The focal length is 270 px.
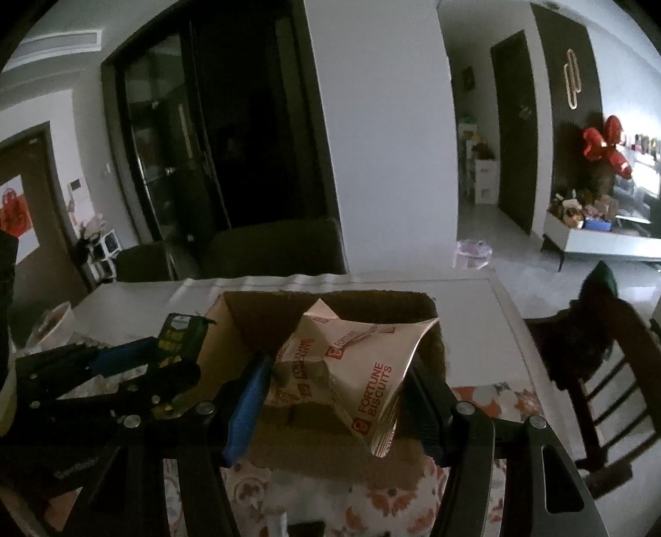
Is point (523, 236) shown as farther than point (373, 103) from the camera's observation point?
Yes

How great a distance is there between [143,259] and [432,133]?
126.8 cm

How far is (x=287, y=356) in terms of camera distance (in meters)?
0.109

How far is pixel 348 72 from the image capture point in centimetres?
93.9

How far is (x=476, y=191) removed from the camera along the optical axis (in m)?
2.866

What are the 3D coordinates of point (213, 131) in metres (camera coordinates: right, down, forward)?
(-0.685, -0.814, 1.299)

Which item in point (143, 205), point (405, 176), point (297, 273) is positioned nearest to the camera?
point (297, 273)

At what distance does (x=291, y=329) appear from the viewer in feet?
0.956

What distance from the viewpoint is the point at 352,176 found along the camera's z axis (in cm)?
119.5

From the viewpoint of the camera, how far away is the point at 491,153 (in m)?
2.721

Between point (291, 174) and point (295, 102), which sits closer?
point (295, 102)

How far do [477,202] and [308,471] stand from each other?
136.61 inches

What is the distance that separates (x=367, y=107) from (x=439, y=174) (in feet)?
1.467

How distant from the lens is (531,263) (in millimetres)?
1701

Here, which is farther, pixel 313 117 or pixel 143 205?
pixel 143 205

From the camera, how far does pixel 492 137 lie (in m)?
2.582

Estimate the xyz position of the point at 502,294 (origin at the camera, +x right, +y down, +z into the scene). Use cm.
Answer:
(32.6, 4.6, 42.5)

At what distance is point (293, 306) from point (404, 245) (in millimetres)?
1151

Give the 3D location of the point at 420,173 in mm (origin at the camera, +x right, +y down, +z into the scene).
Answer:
(414, -447, 1128)

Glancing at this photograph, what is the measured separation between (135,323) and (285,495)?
0.580m

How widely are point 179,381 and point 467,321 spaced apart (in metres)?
0.413

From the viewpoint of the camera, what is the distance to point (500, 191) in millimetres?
2679

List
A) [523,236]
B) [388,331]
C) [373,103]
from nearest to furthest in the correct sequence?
[388,331] → [373,103] → [523,236]
